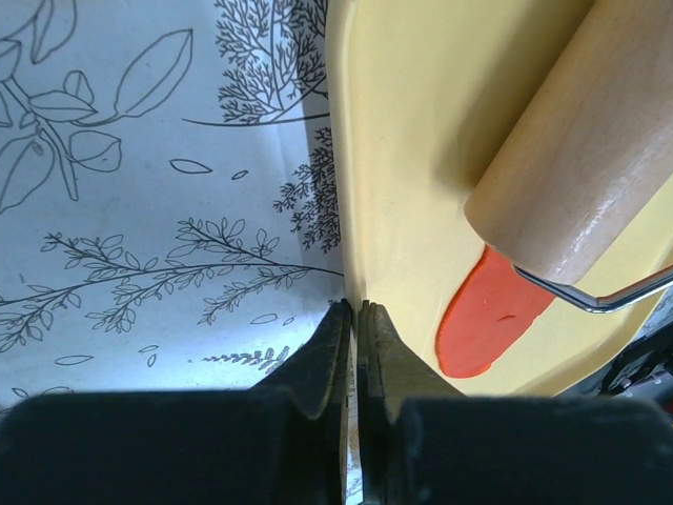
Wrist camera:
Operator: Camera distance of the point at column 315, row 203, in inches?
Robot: 4.8 in
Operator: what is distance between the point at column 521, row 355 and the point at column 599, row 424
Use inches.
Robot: 10.0 in
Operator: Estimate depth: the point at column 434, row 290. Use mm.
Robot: 171 mm
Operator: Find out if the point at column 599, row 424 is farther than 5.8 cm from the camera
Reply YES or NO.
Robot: NO
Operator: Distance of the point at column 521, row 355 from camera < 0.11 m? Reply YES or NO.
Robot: NO
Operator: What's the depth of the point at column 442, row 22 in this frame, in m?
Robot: 0.103 m
